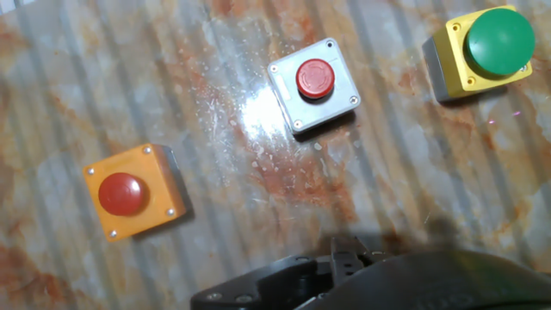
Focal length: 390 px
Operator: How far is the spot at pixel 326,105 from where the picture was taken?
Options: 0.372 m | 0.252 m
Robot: 0.372 m
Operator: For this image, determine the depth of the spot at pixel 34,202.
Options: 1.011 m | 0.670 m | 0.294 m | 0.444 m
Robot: 0.444 m
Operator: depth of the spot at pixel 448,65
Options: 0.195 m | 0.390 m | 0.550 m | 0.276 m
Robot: 0.390 m
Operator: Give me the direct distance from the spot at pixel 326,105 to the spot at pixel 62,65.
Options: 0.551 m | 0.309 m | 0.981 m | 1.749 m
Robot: 0.309 m
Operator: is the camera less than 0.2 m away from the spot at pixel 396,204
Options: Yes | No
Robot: No
